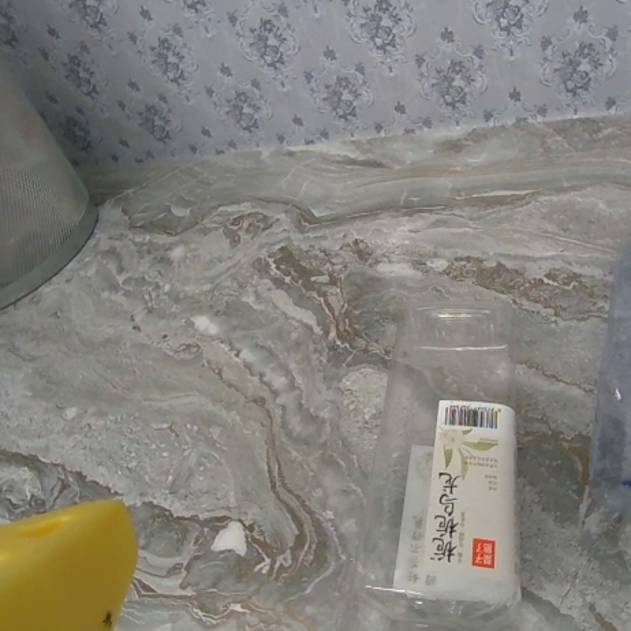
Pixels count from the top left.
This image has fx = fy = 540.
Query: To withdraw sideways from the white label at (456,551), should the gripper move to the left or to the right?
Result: Left
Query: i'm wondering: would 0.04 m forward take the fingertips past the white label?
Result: No
